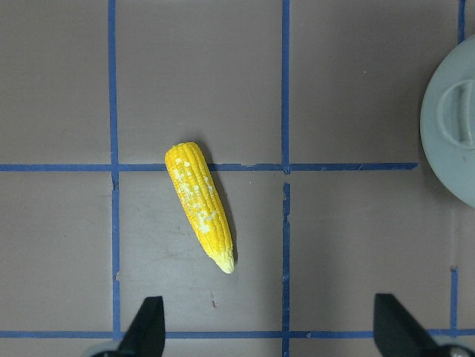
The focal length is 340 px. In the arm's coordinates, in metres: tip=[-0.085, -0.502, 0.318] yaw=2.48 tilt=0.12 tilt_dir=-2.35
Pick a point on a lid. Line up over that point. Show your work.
Lid: at (447, 113)
Where the gripper would land: (247, 222)
Offset right in the picture ≈ 0.226 m
Offset up in the picture ≈ 0.129 m
Picture right, in the arm's axes = (cos(yaw), sin(yaw)) = (cos(2.48), sin(2.48)) = (-0.789, 0.614)
Picture up, in the arm's axes = (-sin(yaw), cos(yaw)) = (-0.614, -0.789)
Move = offset right * picture right + offset up * picture up = 0.226 * (-0.789, 0.614) + 0.129 * (-0.614, -0.789) = (-0.258, 0.037) m
Goal = tip + move = (-0.085, -0.502) + (-0.258, 0.037) = (-0.343, -0.465) m
Distance to move = sqrt((-0.258)^2 + 0.037^2) = 0.261 m
Lined up to begin with (within 0.02 m)? 0.261 >= 0.02, so no
